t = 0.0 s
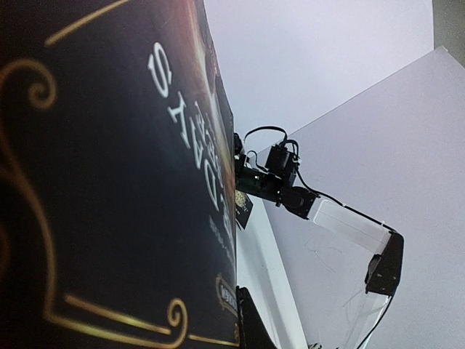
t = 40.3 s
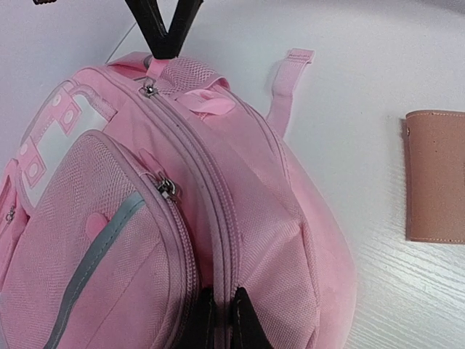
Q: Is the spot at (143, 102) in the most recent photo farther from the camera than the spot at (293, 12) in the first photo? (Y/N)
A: N
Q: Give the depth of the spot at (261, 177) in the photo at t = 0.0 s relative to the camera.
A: approx. 54.1 cm
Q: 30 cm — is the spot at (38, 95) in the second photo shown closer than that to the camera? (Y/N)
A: N
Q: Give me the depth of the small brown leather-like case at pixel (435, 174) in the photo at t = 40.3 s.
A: approx. 13.7 cm
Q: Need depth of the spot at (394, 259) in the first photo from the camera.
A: approx. 38.1 cm
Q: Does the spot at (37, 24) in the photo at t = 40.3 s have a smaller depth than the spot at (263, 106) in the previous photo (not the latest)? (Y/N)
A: Y
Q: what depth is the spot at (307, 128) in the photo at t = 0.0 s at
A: approx. 91.4 cm
